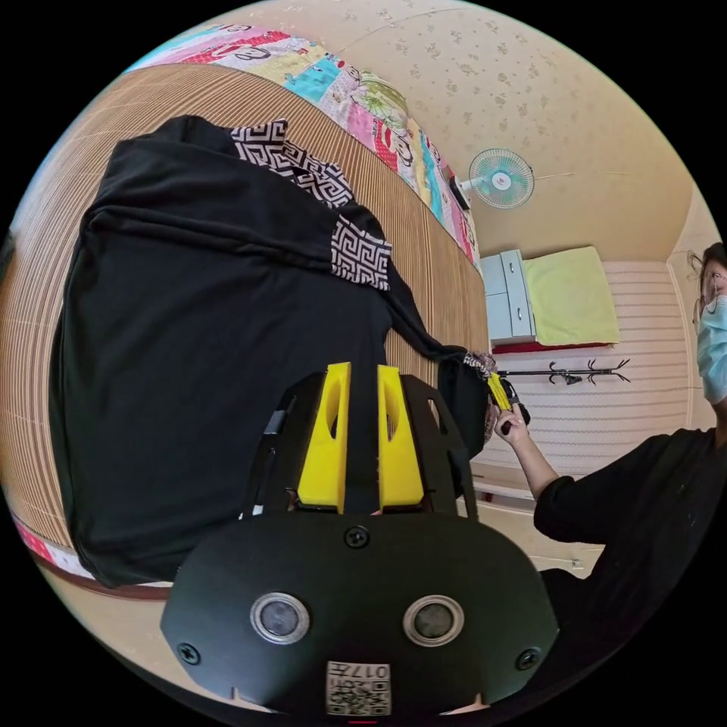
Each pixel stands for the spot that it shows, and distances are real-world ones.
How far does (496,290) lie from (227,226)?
2149 mm

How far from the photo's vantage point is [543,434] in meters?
1.705

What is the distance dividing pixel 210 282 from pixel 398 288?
32.7 centimetres

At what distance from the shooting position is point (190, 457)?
152 millimetres

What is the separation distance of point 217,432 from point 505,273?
2303 mm

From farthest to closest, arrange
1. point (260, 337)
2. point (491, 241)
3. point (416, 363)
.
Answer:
point (491, 241) → point (416, 363) → point (260, 337)

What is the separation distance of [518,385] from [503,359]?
32.5 cm

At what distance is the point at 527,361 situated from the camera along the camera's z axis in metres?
1.795

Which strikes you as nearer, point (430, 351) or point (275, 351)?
point (275, 351)

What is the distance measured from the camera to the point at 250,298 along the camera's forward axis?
20.9cm

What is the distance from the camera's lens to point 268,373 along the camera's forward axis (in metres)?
0.223

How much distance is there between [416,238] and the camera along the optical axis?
50.6 cm

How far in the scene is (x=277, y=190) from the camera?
209 millimetres

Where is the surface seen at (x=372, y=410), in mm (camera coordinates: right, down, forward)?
(7, 62, 332)

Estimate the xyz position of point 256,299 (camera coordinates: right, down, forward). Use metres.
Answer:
(-0.126, -0.080, 0.214)

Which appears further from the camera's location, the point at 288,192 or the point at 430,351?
the point at 430,351

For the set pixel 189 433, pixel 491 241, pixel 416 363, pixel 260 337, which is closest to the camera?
pixel 189 433

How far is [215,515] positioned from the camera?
0.158 metres

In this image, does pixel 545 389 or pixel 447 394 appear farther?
pixel 545 389

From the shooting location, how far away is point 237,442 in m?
0.190

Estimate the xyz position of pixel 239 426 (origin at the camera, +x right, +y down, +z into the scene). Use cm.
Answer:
(-13.3, 5.8, 19.3)

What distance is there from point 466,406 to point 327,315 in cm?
49.8

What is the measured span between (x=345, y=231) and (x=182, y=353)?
0.299 meters
